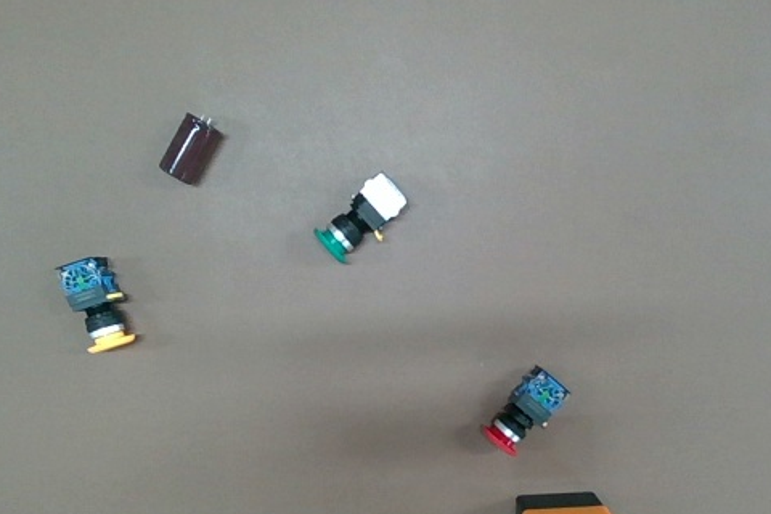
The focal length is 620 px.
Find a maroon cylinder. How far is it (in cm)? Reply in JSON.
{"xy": [195, 143], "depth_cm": 50.3}
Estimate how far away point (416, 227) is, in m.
0.542
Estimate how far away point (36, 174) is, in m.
0.528
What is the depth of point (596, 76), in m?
0.522
